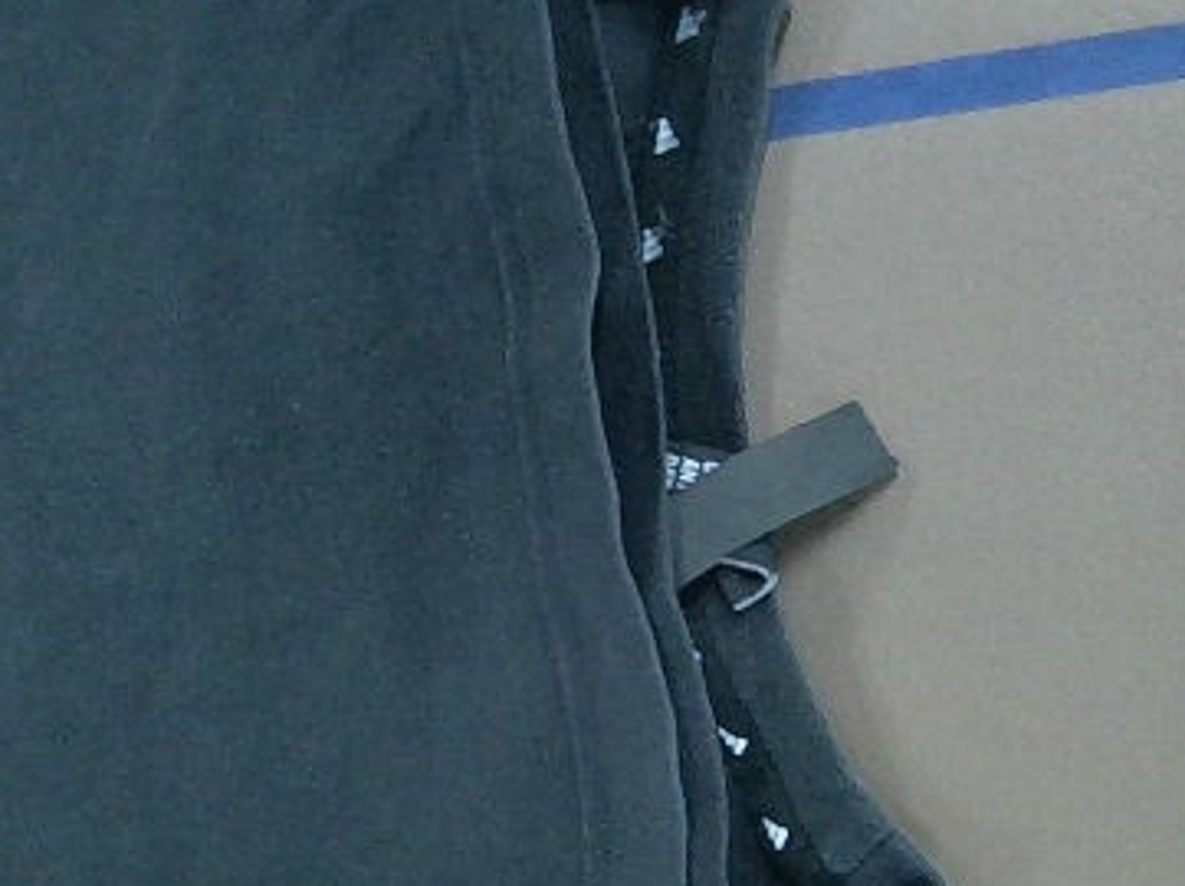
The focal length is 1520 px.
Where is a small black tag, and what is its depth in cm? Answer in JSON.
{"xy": [786, 490], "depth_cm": 27.9}
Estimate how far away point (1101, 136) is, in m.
0.271
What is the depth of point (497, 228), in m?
0.294
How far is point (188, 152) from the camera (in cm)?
31.6
